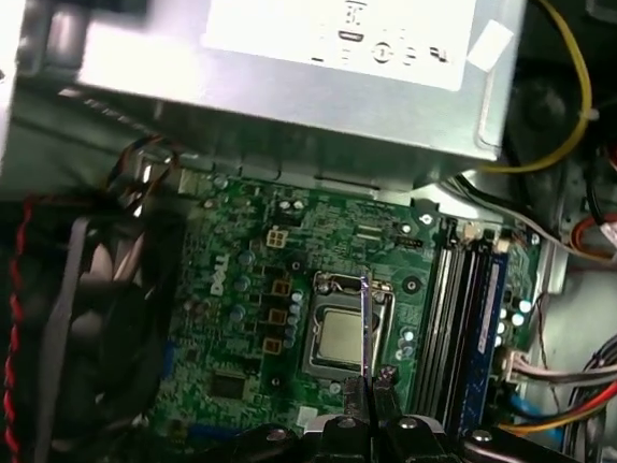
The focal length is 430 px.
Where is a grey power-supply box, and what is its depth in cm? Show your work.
Location: (323, 41)
Endpoints: (75, 76), (511, 76)
Apparent size = 511 - 75 = 436 px
Actual size ≈ 13.2 cm
Depth = focal length · actual size / apparent size = 430 · 13.2 / 436 = 13.0 cm
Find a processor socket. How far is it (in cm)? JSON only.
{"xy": [339, 342], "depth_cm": 26.6}
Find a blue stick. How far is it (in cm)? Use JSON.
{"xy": [494, 319], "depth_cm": 24.8}
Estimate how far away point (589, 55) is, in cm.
24.7
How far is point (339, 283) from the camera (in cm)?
26.9
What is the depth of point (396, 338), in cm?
27.4
